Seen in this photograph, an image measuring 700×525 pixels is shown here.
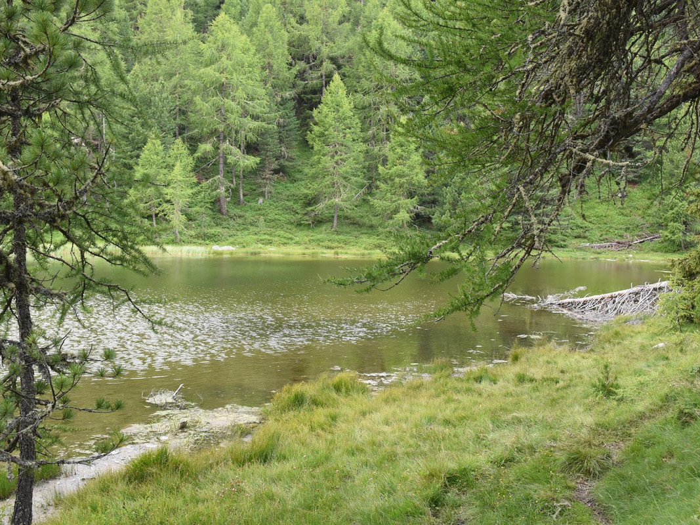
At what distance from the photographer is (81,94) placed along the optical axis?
515 centimetres

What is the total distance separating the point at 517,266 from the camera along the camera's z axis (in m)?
3.82

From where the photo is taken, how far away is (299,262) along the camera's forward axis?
38.9 metres

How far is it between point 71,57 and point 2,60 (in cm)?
46

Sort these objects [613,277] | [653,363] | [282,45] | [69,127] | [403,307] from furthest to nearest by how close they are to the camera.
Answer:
[282,45] → [613,277] → [403,307] → [653,363] → [69,127]

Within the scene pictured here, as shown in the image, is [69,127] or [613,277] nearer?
[69,127]

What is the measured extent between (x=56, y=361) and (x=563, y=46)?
467 centimetres

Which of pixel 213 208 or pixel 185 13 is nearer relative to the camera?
pixel 213 208

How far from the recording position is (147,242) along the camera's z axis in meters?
6.86

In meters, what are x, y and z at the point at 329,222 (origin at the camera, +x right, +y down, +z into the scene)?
(-2.18, -4.32, 53.04)

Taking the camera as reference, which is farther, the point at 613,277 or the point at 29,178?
the point at 613,277

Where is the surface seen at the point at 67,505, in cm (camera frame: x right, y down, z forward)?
(-342, 295, 601)

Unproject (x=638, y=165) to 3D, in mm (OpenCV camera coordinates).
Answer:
(2436, -816, 4174)

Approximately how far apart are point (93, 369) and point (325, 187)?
40068 millimetres

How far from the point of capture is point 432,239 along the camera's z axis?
12.9 ft

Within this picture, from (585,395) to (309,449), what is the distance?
444 cm

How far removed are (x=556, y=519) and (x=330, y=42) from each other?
69393 mm

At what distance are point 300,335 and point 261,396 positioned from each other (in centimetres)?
597

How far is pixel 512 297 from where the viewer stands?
79.8 ft

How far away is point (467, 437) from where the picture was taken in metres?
6.81

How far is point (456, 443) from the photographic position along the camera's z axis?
6.63m

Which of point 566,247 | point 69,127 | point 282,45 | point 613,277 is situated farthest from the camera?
point 282,45

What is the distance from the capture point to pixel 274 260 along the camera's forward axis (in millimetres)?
40109
